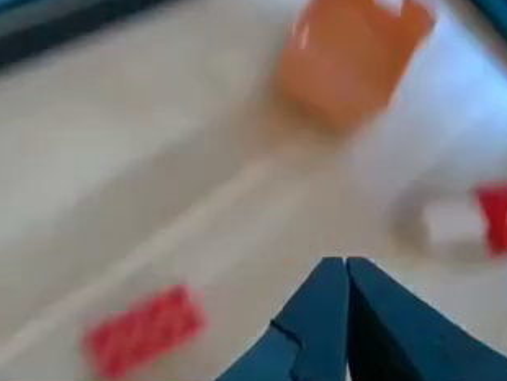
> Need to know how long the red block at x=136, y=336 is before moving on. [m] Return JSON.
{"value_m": 0.065}
